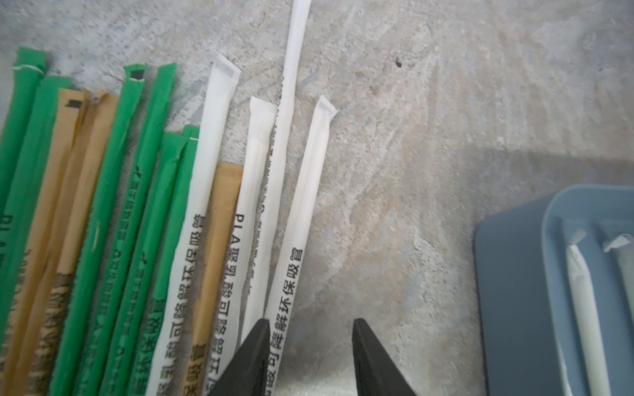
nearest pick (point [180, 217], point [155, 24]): point [180, 217]
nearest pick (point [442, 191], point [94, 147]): point [94, 147]
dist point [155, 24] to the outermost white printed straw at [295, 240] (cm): 14
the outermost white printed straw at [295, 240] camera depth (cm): 12
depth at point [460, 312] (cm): 12
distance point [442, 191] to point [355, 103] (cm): 7
